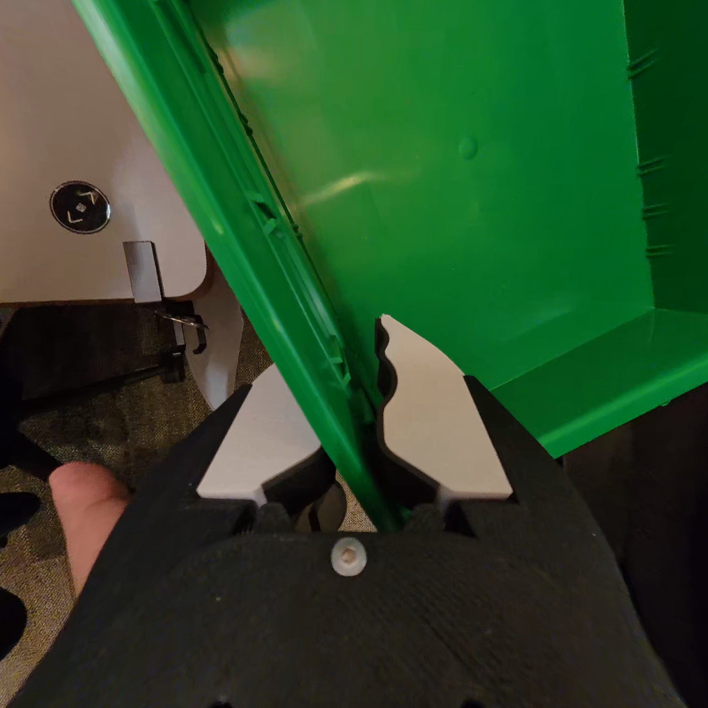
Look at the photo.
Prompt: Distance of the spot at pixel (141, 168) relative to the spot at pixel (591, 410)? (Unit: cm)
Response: 32.8 centimeters

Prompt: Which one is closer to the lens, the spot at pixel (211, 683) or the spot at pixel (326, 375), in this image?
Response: the spot at pixel (211, 683)

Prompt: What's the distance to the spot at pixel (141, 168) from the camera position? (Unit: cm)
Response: 21.3 centimeters

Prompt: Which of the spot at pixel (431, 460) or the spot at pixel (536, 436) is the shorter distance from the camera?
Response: the spot at pixel (431, 460)

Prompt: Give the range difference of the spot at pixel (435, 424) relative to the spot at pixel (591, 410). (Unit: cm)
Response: -8.0 centimeters

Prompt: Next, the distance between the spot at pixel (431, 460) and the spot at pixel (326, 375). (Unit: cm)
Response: 3.4 centimeters

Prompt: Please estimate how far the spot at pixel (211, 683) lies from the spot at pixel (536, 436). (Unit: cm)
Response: 16.6 centimeters

